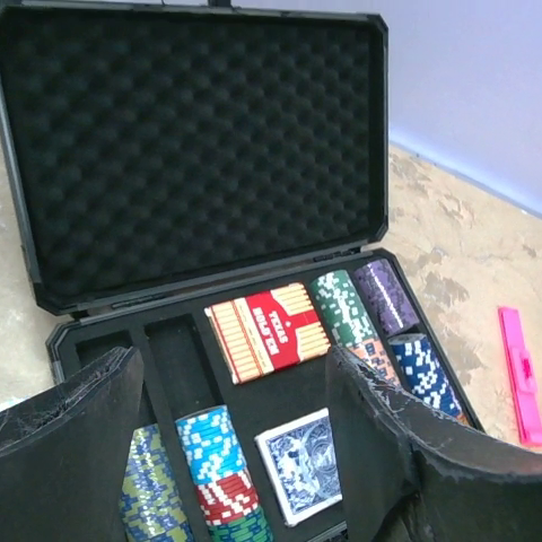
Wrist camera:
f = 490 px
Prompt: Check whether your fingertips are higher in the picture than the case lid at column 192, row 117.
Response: No.

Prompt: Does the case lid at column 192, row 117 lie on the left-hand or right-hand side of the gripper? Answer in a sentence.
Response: The side of the gripper that the case lid at column 192, row 117 is on is the left.

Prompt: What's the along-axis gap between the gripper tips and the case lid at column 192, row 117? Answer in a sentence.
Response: Along the tool axis, the case lid at column 192, row 117 sits beyond the tool tip by 0.275 m.

